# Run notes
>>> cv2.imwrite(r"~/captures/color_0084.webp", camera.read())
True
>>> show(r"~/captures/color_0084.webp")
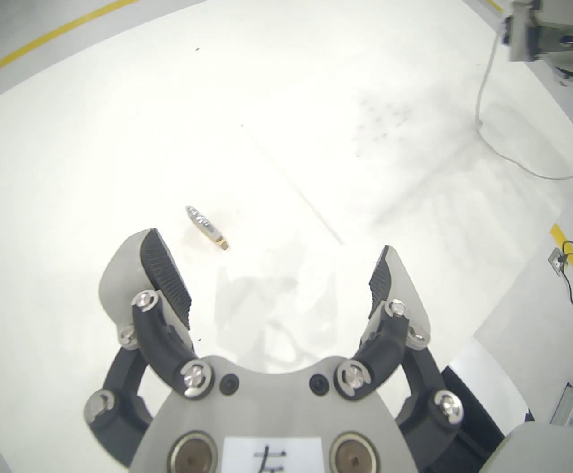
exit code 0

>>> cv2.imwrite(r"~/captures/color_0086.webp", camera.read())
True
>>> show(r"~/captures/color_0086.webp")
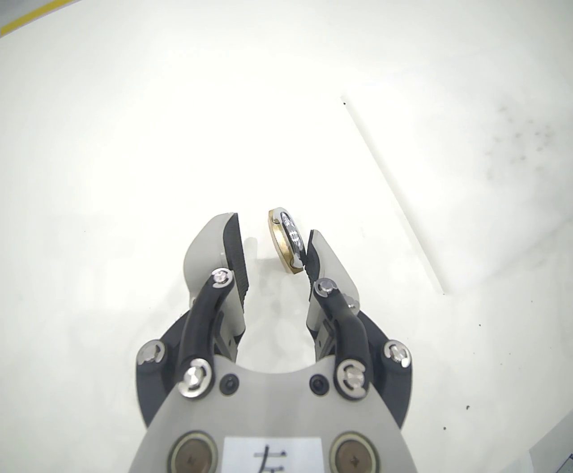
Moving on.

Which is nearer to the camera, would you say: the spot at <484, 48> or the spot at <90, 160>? the spot at <90, 160>
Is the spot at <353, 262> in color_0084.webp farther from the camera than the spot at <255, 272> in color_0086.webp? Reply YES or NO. YES
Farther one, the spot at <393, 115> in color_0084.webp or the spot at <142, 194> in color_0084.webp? the spot at <393, 115> in color_0084.webp
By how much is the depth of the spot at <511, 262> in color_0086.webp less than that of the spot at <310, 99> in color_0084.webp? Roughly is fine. 0.10 meters
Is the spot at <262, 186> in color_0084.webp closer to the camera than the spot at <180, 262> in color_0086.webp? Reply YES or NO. NO
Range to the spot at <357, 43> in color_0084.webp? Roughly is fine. 0.31 meters
